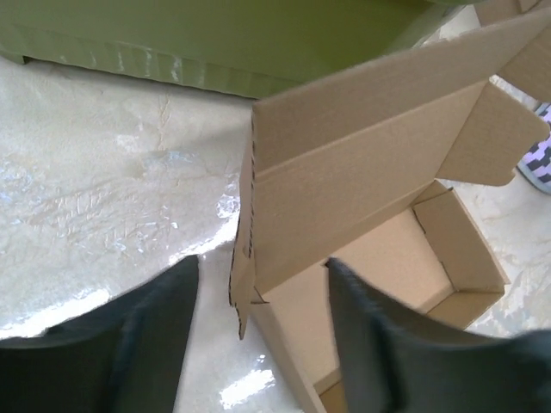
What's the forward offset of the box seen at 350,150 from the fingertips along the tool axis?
54 mm
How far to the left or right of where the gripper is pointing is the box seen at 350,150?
Right 44 mm
